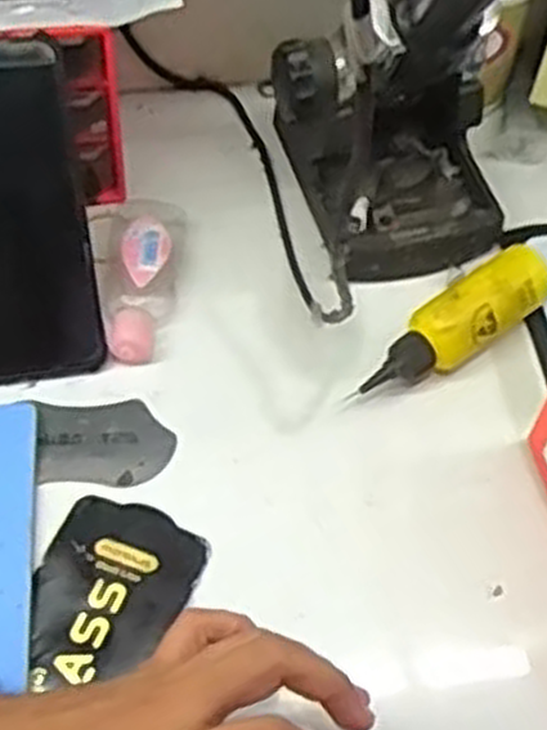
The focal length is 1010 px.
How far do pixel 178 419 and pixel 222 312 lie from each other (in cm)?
7.2

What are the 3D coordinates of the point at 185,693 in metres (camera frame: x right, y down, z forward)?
(-0.033, 0.123, 0.366)

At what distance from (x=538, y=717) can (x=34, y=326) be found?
1.028ft

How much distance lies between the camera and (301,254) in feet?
1.948

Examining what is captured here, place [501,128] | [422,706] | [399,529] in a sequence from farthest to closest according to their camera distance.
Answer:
[501,128]
[399,529]
[422,706]

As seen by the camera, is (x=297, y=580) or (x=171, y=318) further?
(x=171, y=318)

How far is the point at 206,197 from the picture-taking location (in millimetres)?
611

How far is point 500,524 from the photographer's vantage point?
49.7 cm

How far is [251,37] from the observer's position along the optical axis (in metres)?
0.674

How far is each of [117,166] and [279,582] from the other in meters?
0.265

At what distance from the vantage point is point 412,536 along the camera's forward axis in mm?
493

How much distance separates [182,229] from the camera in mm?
593

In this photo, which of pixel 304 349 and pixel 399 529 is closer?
pixel 399 529

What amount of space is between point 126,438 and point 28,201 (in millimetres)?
129

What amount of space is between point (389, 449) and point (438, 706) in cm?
13.5

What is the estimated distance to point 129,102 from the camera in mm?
658

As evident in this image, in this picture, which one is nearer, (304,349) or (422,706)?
(422,706)

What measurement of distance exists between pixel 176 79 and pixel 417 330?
0.777ft

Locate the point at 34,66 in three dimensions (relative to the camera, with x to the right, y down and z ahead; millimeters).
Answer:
(-117, -143, 508)

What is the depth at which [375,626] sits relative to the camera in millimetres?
464

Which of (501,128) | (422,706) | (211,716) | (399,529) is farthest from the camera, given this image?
(501,128)

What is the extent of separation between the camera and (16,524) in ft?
1.575

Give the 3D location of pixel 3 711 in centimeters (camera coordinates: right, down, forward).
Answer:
(-10.7, 13.6, 38.1)
